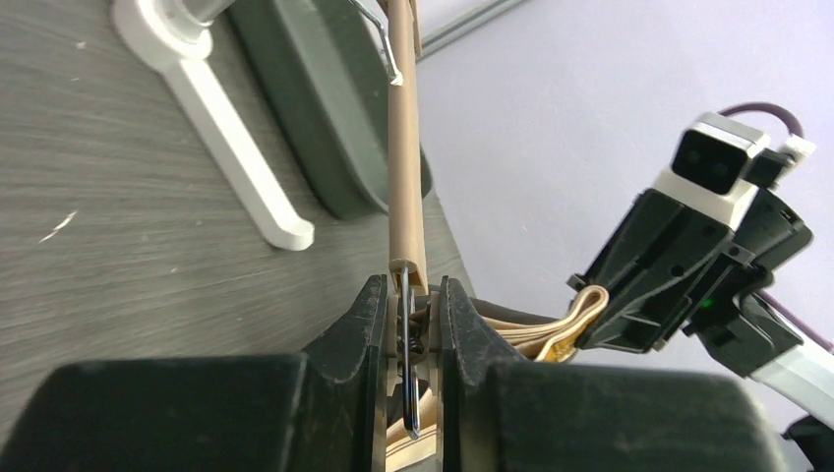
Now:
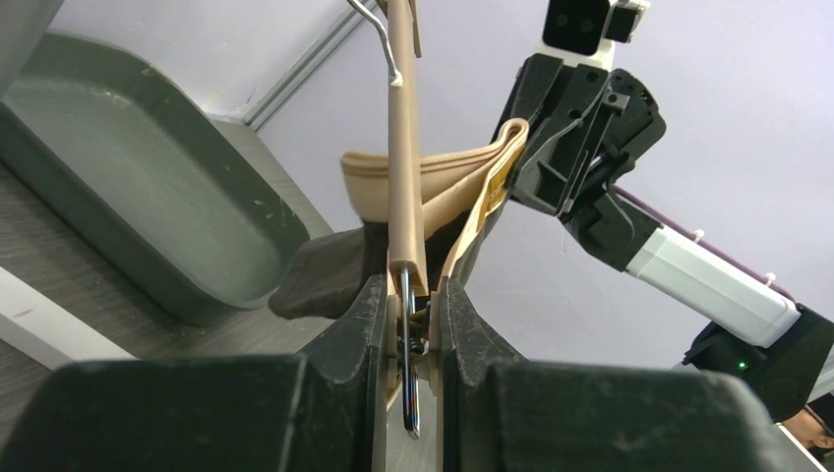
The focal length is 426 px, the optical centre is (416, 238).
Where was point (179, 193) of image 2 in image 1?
[335, 100]
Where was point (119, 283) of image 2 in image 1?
[287, 152]
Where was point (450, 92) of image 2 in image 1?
[590, 91]
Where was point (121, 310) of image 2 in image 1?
[285, 174]
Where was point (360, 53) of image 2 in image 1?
[513, 30]
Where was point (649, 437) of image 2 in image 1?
on the gripper
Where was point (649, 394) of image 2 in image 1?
on the gripper
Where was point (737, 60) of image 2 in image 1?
out of view
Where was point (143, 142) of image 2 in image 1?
[316, 46]
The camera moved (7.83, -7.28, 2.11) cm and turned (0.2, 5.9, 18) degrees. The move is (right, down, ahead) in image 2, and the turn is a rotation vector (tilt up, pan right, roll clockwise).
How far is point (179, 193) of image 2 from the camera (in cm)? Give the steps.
Match in image 1: (335, 100)
Lens distortion: small
Without the rotation = (335, 100) rotated by (-0.2, -5.9, -18) degrees = (249, 137)
Parallax in x = 249 - 179 = 70 px
Pixels from centre = 249 - 416 = -167 px
Depth = (focal length * move right - pixels from centre * move ahead) / parallax = (426 * 7.83 - (-167) * 2.11) / 70 = (3335.58 - (-352.37)) / 70 = 3687.95 / 70 = 52.7 cm
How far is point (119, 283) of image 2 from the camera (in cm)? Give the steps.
Match in image 1: (287, 152)
Lens distortion: small
Without the rotation = (287, 152) rotated by (-0.2, -5.9, -18) degrees = (217, 203)
Parallax in x = 217 - 119 = 98 px
Pixels from centre = 217 - 416 = -199 px
Depth = (focal length * move right - pixels from centre * move ahead) / parallax = (426 * 7.83 - (-199) * 2.11) / 98 = (3335.58 - (-419.89)) / 98 = 3755.47 / 98 = 38.3 cm
